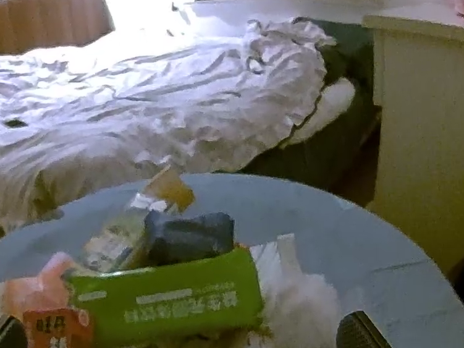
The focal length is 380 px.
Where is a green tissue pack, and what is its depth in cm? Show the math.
Position in the image: (148, 305)
Opposite edges: (161, 266), (172, 336)
Size in the image = √((172 - 161)² + (336 - 266)²) = 71 px
Real size ≈ 5.5 cm
Distance = focal length × real size / size in the image = 380 × 5.5 / 71 = 29.4 cm
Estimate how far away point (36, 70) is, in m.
2.09
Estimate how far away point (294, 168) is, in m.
0.99
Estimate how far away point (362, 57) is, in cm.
132.4
